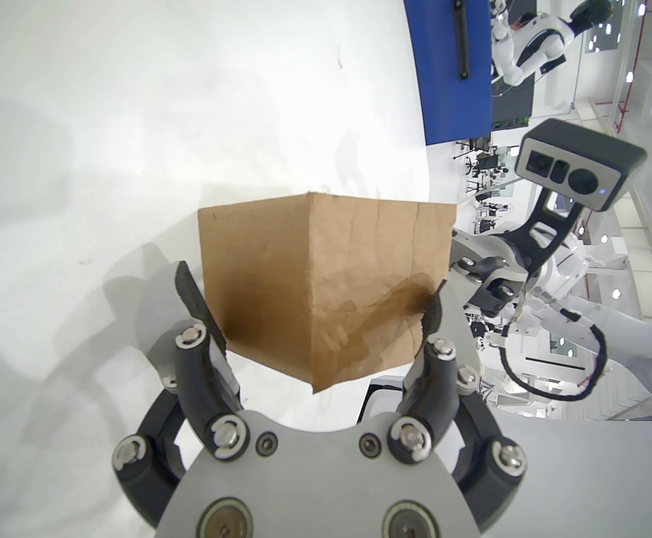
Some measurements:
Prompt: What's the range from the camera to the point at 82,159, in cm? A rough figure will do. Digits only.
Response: 9

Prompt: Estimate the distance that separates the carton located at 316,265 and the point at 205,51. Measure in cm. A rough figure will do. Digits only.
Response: 14

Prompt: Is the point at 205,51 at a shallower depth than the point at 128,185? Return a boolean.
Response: false

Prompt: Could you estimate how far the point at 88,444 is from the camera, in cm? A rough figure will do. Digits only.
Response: 10

